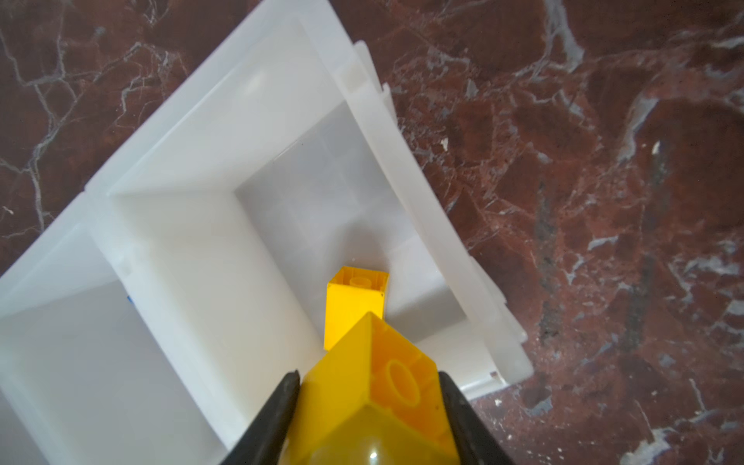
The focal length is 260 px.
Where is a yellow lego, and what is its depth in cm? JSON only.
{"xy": [370, 415], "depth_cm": 6.1}
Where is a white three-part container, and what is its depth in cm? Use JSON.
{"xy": [264, 185], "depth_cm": 17.5}
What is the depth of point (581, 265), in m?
0.148
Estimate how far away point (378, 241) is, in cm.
16.7
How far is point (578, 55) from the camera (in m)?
0.132
